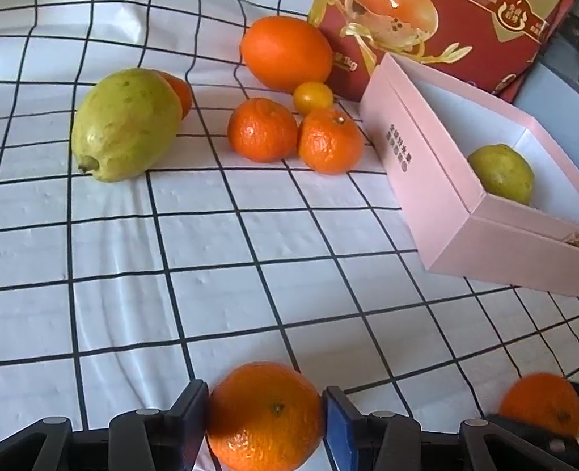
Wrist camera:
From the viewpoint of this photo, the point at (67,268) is 18.1 centimeters away.
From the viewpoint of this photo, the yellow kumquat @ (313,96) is 32.8 centimeters away.
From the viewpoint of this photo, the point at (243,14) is 35.6 centimeters away.
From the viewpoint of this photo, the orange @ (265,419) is 11.7 centimeters away.
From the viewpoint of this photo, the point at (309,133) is 27.4 centimeters away.
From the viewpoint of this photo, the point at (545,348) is 24.8 centimeters away.
